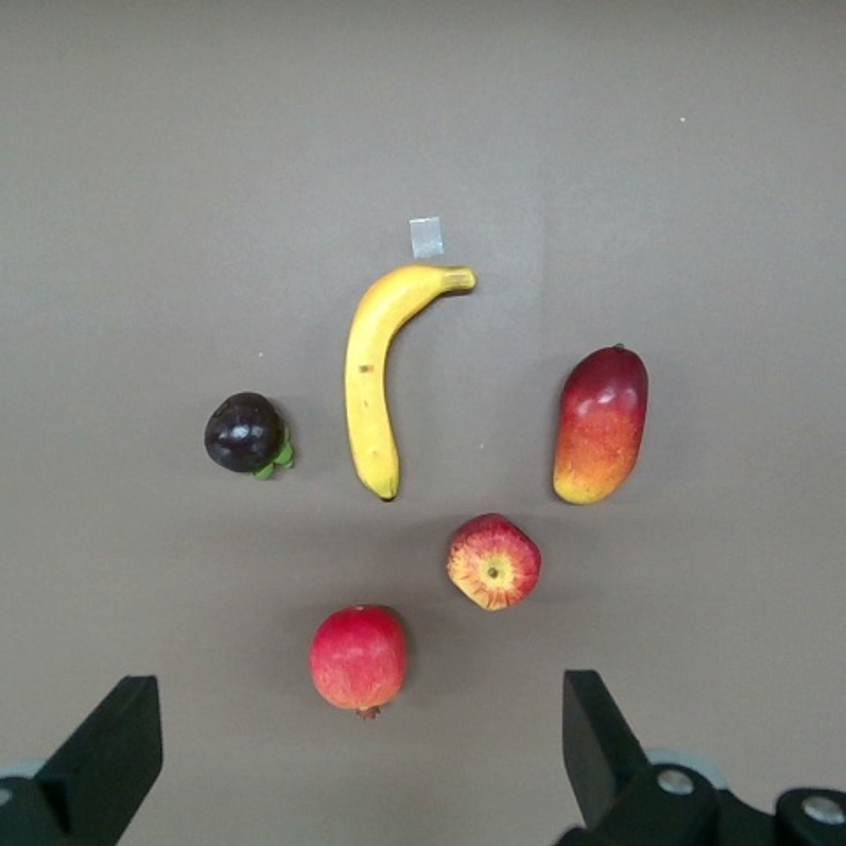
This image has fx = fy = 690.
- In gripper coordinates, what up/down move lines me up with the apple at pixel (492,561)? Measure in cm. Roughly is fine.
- In gripper coordinates, the vertical correction needed to align with the apple at pixel (492,561) is 6cm down.
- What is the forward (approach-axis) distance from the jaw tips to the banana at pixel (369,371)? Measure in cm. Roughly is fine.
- Projected onto the approach axis, the distance from the fingertips to the banana at pixel (369,371) comes to 36cm.
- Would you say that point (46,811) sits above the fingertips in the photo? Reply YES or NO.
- NO.
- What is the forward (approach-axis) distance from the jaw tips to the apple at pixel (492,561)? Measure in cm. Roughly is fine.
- Projected onto the approach axis, the distance from the fingertips to the apple at pixel (492,561) comes to 33cm.
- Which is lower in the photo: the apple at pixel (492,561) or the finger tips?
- The finger tips are lower in the photo.
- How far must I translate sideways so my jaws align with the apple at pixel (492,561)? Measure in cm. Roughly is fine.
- Measured sideways from the fingers, the position of the apple at pixel (492,561) is 7cm right.
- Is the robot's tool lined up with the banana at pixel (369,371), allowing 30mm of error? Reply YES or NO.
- NO
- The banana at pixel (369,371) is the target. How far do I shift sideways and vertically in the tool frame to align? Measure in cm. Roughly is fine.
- In the gripper's own frame, pointing the fingers straight at the banana at pixel (369,371) calls for a shift of 2cm left and 8cm up.
